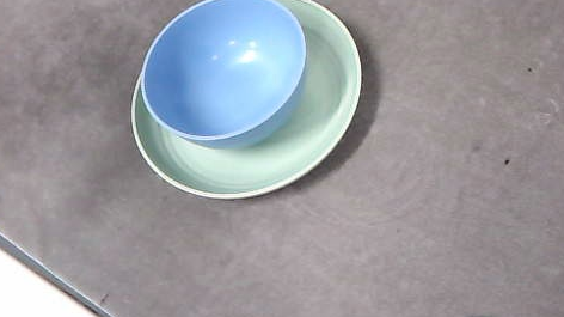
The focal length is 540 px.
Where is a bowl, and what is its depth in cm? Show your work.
Position in the image: (224, 67)
Edge pixels: (142, 71), (302, 71)
Span in the image = 302 − 142 = 160 px
True span ≈ 13.1 cm
Distance from the camera = focal length × true span / span in the image = 540 × 13.1 / 160 = 44.2 cm
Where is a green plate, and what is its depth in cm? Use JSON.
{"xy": [239, 172], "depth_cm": 44.1}
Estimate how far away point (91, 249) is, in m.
0.45
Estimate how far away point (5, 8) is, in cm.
58.7
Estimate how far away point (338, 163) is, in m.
0.43
